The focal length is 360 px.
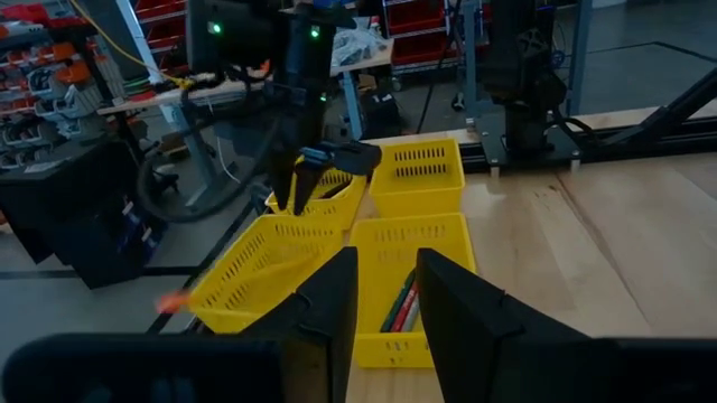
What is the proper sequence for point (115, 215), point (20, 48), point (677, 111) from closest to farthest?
point (677, 111) → point (115, 215) → point (20, 48)

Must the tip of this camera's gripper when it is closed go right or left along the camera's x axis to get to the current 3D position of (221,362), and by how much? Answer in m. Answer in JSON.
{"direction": "left", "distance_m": 0.024}

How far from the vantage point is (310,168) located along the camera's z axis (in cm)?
37.0

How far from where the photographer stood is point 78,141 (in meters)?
2.03

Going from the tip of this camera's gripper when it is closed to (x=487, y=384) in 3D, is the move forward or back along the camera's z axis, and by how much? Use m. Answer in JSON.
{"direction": "back", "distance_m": 0.047}

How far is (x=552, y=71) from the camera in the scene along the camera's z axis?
0.46 metres

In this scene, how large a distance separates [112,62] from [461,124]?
244.4 centimetres

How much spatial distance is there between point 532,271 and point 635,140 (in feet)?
0.93

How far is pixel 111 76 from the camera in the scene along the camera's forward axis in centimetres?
229.9

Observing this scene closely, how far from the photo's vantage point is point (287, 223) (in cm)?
42.2

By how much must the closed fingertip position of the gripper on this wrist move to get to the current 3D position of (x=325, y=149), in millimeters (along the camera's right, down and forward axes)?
(-45, -74, 249)

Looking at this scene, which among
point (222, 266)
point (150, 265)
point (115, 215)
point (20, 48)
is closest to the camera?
point (222, 266)

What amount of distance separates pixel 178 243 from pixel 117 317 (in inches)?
22.26

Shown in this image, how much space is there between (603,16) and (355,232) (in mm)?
6520

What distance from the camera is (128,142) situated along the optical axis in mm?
2223

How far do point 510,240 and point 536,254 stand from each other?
3.4cm

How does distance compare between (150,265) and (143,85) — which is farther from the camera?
(143,85)

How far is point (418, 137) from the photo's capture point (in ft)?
2.29

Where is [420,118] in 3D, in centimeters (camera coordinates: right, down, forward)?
(49.9, -72.4, 302.9)

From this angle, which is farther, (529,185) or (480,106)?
(480,106)

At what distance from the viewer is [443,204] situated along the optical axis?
42.6cm

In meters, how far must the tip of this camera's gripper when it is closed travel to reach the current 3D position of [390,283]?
0.27

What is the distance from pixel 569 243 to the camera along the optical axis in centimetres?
38.3

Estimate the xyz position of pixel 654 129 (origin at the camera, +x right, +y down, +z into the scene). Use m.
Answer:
(0.391, -0.100, 0.477)

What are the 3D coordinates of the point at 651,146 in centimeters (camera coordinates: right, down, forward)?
(39.4, -8.0, 48.7)

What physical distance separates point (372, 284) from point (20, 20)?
3.19 m
